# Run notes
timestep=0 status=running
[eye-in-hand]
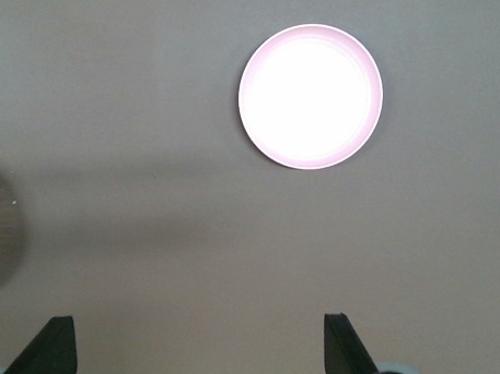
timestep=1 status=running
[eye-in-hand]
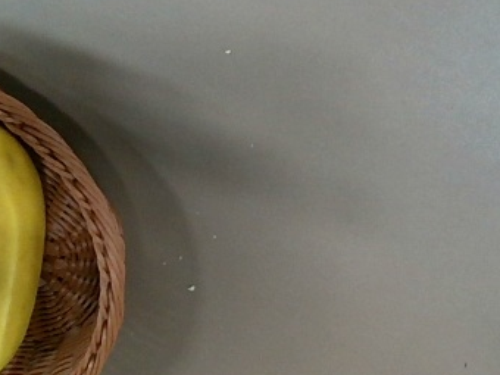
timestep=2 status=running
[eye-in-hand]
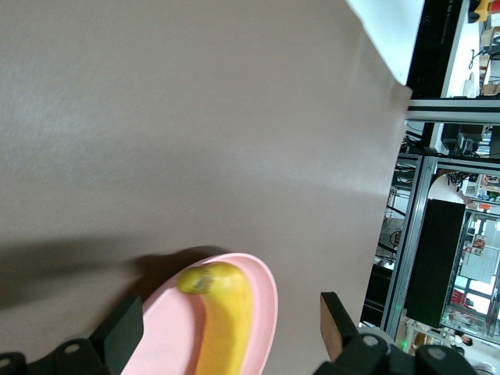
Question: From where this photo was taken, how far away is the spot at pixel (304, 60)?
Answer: 329mm

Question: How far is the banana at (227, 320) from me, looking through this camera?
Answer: 233mm

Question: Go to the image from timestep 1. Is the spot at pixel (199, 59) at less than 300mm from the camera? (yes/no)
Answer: no

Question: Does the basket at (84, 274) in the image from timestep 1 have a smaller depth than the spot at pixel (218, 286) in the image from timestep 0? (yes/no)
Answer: yes

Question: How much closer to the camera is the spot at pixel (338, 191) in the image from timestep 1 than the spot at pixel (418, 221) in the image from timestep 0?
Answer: 245mm

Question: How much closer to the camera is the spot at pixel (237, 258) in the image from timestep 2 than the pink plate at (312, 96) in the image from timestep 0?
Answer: 323mm

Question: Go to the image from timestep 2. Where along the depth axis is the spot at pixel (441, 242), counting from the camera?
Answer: 1216mm

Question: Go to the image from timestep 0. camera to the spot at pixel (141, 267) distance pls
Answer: 642mm

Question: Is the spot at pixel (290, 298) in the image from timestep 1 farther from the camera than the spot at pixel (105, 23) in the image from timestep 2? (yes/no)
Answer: yes

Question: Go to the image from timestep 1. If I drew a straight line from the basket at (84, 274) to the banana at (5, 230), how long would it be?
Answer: 67mm

